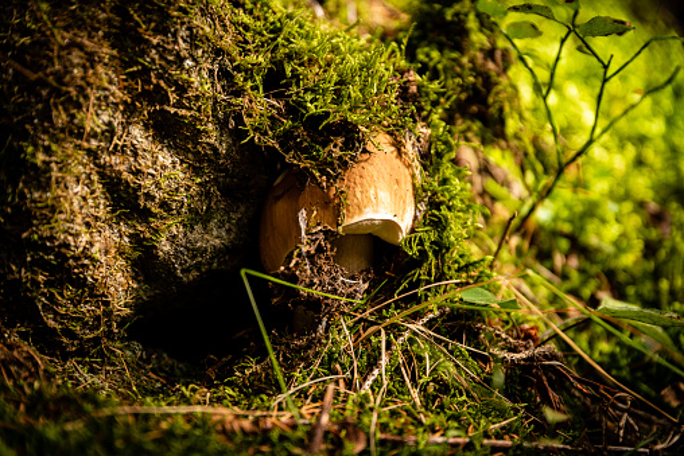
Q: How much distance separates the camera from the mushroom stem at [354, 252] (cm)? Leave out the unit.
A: 25.8
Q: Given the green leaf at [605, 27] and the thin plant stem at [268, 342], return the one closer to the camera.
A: thin plant stem
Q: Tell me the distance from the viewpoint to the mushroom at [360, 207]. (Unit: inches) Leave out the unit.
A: 9.1
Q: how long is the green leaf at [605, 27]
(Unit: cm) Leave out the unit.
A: 2.7
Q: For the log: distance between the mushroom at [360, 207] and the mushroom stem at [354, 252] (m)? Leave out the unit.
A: 0.034
